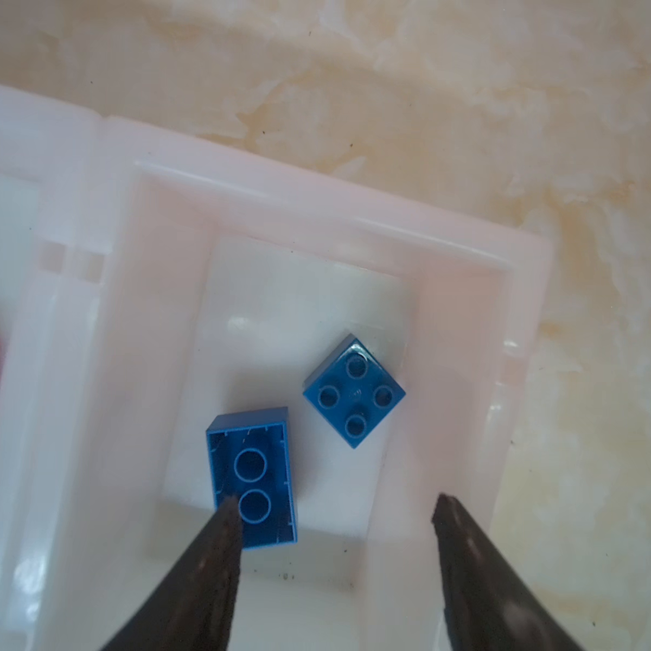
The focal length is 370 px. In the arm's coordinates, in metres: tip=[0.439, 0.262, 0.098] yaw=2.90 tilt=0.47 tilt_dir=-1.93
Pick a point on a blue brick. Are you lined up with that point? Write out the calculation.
Blue brick: pixel (248, 446)
Spot straight below the gripper: (322, 425)
Error right in the image ≈ -0.031 m
Error up in the image ≈ -0.001 m
Image right, in the arm's axes = (cos(yaw), sin(yaw)) = (cos(2.90), sin(2.90)) = (-0.971, 0.239)
Image up, in the arm's axes = (-sin(yaw), cos(yaw)) = (-0.239, -0.971)
Move = error right * image right + error up * image up = -0.031 * (-0.971, 0.239) + (-0.001) * (-0.239, -0.971) = (0.030, -0.006) m
Target = tip + move = (0.439, 0.262) + (0.030, -0.006) = (0.469, 0.256) m
Distance to move = sqrt(0.030^2 + (-0.006)^2) = 0.031 m
Lined up (within 0.02 m)? 0.031 >= 0.02, so no
